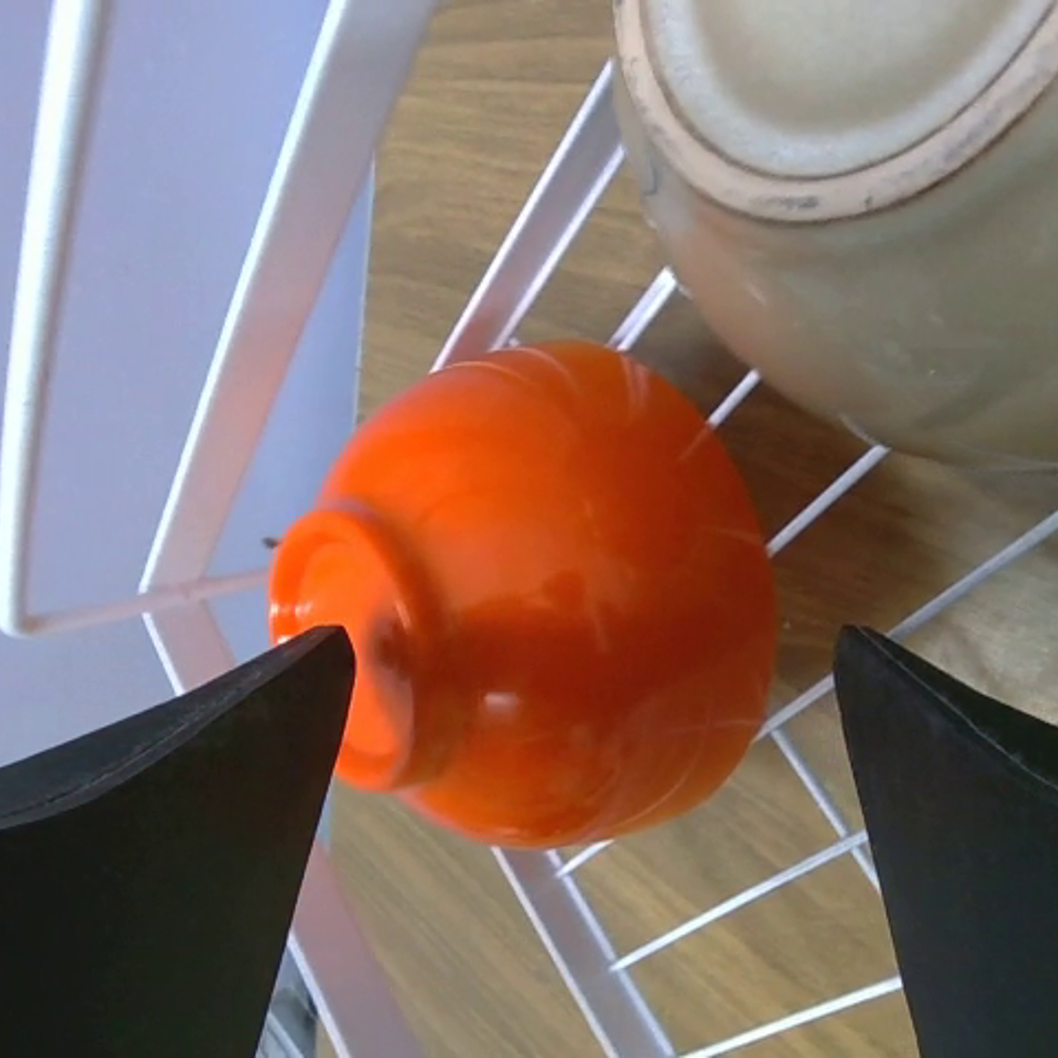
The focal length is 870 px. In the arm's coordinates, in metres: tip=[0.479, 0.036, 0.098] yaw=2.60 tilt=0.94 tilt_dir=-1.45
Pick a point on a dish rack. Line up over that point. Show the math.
Dish rack: at (369, 38)
Where the gripper would land: (590, 648)
Error right in the image ≈ -0.015 m
Error up in the image ≈ 0.093 m
Image right, in the arm's axes = (cos(yaw), sin(yaw)) = (cos(2.60), sin(2.60)) = (-0.857, 0.516)
Image up, in the arm's axes = (-sin(yaw), cos(yaw)) = (-0.516, -0.857)
Move = error right * image right + error up * image up = -0.015 * (-0.857, 0.516) + 0.093 * (-0.516, -0.857) = (-0.035, -0.087) m
Target = tip + move = (0.479, 0.036) + (-0.035, -0.087) = (0.444, -0.051) m
Length of the move = sqrt((-0.035)^2 + (-0.087)^2) = 0.094 m
Lined up to begin with (within 0.02 m)? 0.094 >= 0.02, so no
